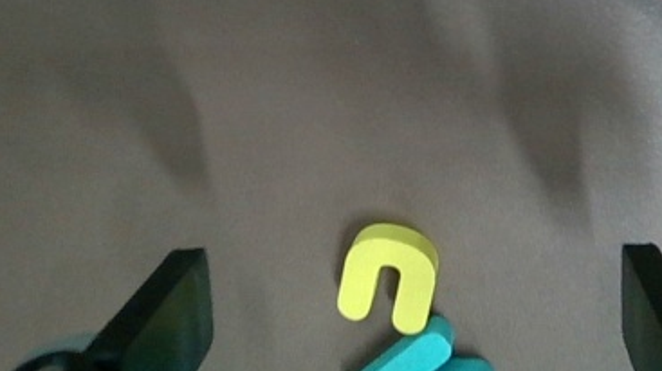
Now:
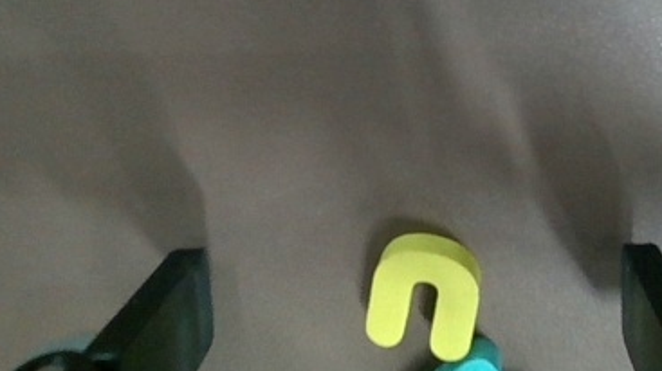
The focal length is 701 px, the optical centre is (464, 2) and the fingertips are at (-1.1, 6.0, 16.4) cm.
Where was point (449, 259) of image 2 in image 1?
[412, 247]
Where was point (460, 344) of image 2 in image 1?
[418, 320]
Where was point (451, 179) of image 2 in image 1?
[417, 177]
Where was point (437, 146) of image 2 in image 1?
[409, 147]
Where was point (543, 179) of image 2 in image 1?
[496, 181]
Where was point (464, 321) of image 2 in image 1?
[422, 300]
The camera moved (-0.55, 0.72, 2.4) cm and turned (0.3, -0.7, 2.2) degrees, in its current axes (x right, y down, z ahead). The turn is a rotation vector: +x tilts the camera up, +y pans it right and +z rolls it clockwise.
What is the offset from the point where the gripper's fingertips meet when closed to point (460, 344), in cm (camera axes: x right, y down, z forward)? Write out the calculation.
In image 1: (418, 320)
Lens distortion: small
With the camera's turn undone = (418, 320) rotated by (-0.3, 0.7, -2.2) degrees = (439, 326)
Parallax in x = 439 − 460 = -21 px
Pixels from centre = 439 − 464 = -25 px
Depth = (focal length × move right − pixels from centre × move ahead) / parallax = (701 × (-0.55) − (-25) × 2.4) / (-21) = (-385.55 − (-60)) / (-21) = -325.55 / (-21) = 15.5 cm
Right of the camera = (x − centre x) × depth / focal length = (460 − 464) × 15.5 / 701 = -0.1 cm
Down from the camera = (y − centre y) × depth / focal length = (344 − 2) × 15.5 / 701 = 7.6 cm
From the fingertips = (right, down, depth) − fingertips = (-0.1, 7.6, 15.5) − (-1.1, 6.0, 16.4) = (1.0, 1.6, -0.9) cm
Between the fingers? maybe
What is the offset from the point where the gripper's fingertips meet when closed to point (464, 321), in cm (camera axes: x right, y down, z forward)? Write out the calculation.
In image 1: (422, 300)
Lens distortion: small
With the camera's turn undone = (422, 300) rotated by (-0.3, 0.7, -2.2) degrees = (442, 305)
Parallax in x = 442 − 464 = -22 px
Pixels from centre = 442 − 464 = -22 px
Depth = (focal length × move right − pixels from centre × move ahead) / parallax = (701 × (-0.55) − (-22) × 2.4) / (-22) = (-385.55 − (-52.8)) / (-22) = -332.75 / (-22) = 15.1 cm
Right of the camera = (x − centre x) × depth / focal length = (464 − 464) × 15.1 / 701 = 0.0 cm
Down from the camera = (y − centre y) × depth / focal length = (321 − 2) × 15.1 / 701 = 6.9 cm
From the fingertips = (right, down, depth) − fingertips = (0.0, 6.9, 15.1) − (-1.1, 6.0, 16.4) = (1.1, 0.9, -1.3) cm
Between the fingers? yes
